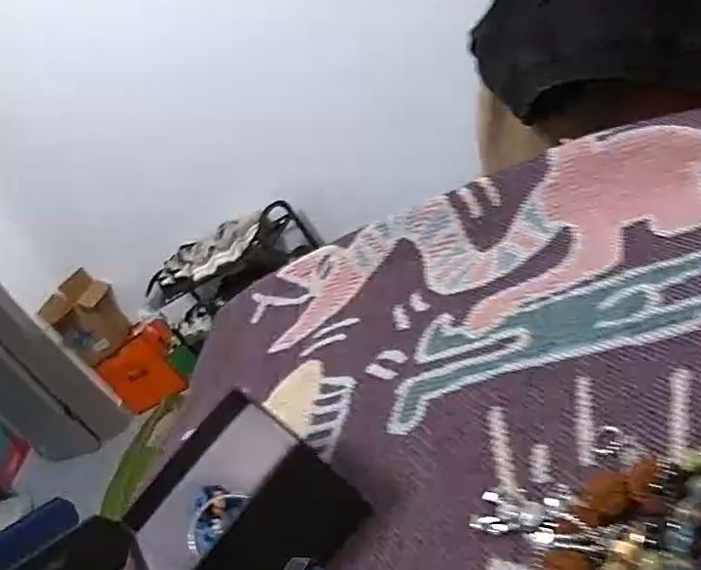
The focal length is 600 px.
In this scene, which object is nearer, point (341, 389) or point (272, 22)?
point (341, 389)

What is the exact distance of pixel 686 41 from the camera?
50.3 cm

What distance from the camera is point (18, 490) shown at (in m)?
3.151

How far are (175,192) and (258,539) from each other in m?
2.031

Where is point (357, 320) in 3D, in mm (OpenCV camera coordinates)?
(6, 27, 469)

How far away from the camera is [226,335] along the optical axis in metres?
0.578

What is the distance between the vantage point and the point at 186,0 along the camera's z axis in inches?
66.84

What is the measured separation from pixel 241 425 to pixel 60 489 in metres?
3.018

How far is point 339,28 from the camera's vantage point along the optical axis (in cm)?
164.8

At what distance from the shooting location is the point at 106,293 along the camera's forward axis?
2525 millimetres

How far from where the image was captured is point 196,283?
2035 millimetres

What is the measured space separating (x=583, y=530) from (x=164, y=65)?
6.514ft

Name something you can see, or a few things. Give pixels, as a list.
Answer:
- silver chain (518, 513)

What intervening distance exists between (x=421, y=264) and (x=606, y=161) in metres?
0.163

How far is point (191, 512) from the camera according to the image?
0.352 metres

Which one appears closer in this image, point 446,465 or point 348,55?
point 446,465

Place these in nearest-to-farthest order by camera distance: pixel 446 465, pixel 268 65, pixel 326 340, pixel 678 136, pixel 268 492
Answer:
1. pixel 268 492
2. pixel 446 465
3. pixel 678 136
4. pixel 326 340
5. pixel 268 65

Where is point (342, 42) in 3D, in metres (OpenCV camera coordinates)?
(-0.061, -0.708, 1.671)
